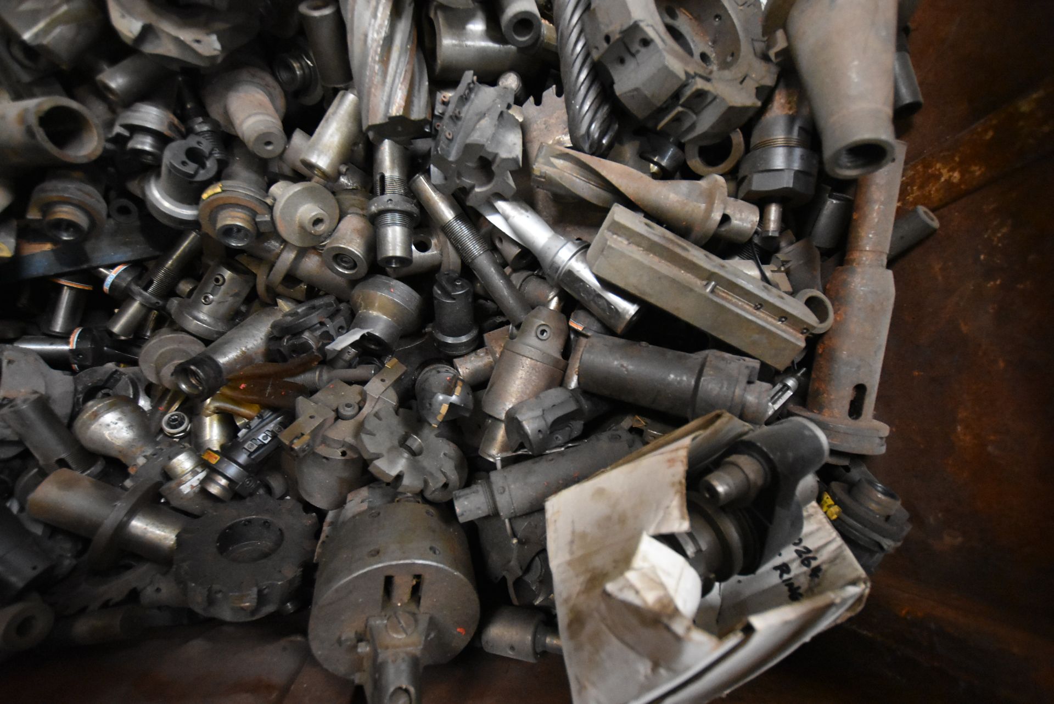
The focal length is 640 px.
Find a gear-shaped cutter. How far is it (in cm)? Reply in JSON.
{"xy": [245, 557], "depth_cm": 52.5}
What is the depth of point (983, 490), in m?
0.467
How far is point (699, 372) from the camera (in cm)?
47.7
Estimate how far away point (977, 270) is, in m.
0.482
